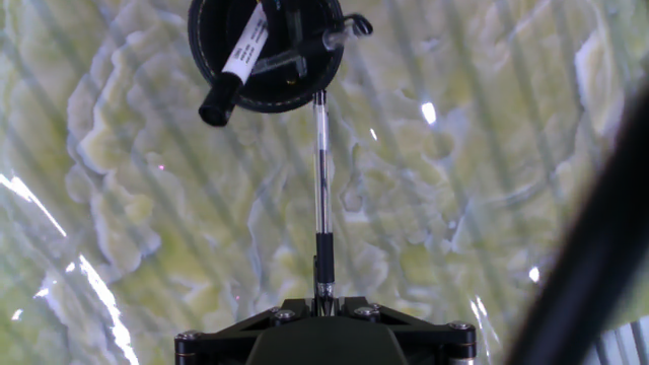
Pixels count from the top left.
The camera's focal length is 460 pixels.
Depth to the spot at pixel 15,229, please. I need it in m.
around 0.403 metres

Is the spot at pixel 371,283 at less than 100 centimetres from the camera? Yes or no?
yes

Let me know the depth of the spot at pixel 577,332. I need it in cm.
around 47.0 centimetres

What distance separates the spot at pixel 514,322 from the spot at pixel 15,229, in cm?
around 47.6 centimetres

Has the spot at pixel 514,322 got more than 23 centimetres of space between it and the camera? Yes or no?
yes

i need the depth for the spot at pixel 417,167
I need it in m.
around 0.400 metres

